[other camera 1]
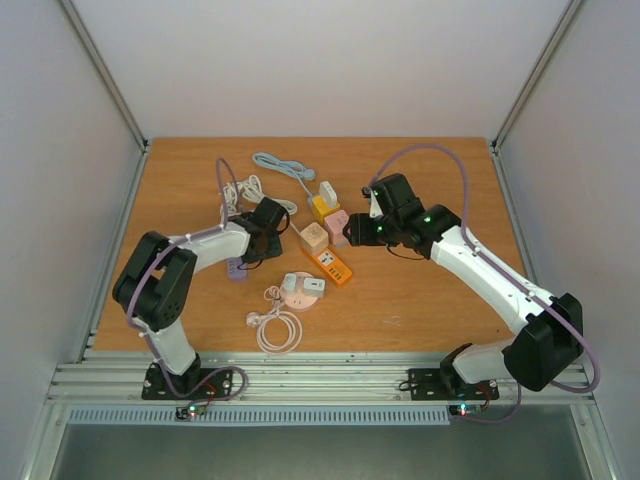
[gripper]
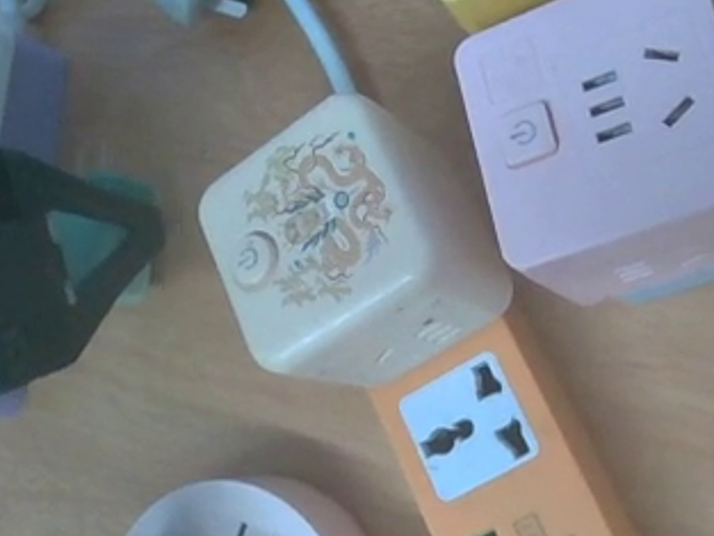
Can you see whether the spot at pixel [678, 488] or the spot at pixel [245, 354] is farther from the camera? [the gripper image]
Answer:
Farther: the spot at pixel [245, 354]
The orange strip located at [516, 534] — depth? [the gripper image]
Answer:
Looks like 245 mm.
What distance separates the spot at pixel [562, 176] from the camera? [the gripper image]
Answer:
Estimated at 199 mm.
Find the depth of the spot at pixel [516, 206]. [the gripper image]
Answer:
Maybe 203 mm.
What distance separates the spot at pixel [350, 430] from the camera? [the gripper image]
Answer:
Approximately 309 mm.
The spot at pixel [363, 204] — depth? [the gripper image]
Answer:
I'd say 216 mm.
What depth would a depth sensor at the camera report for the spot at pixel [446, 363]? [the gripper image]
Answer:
Approximately 264 mm.
